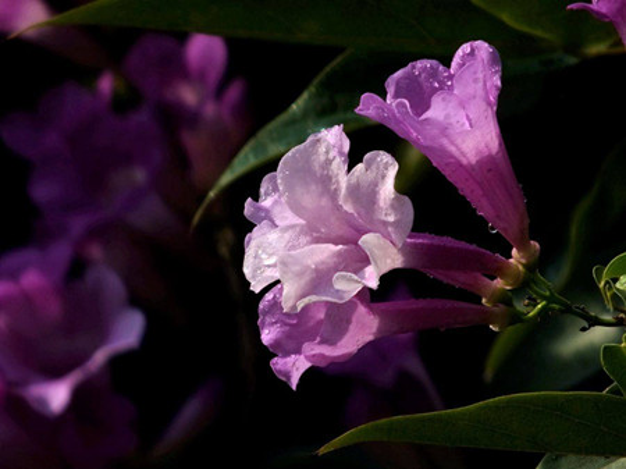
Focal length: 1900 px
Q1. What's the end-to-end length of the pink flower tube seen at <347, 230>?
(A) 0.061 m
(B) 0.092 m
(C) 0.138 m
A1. A

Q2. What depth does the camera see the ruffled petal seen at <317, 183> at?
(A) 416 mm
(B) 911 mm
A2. A

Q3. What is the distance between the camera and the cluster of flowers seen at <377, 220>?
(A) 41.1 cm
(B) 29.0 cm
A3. A

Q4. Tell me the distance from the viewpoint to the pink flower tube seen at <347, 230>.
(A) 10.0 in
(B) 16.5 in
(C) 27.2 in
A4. B

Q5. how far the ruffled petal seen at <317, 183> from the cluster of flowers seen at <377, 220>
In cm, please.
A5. 1.6 cm

